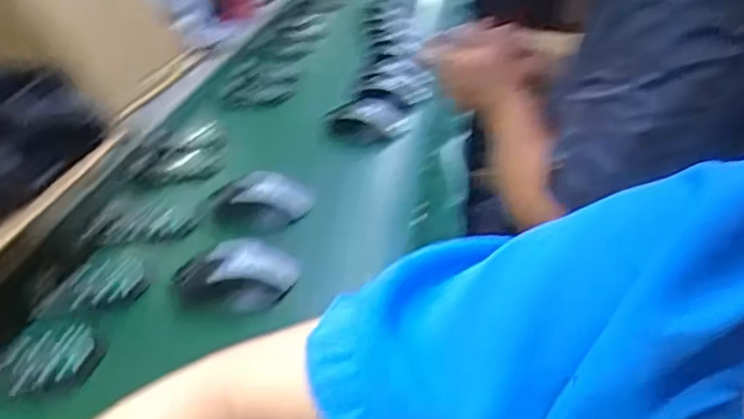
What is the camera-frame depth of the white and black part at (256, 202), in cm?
78.5
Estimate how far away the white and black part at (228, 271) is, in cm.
66.1
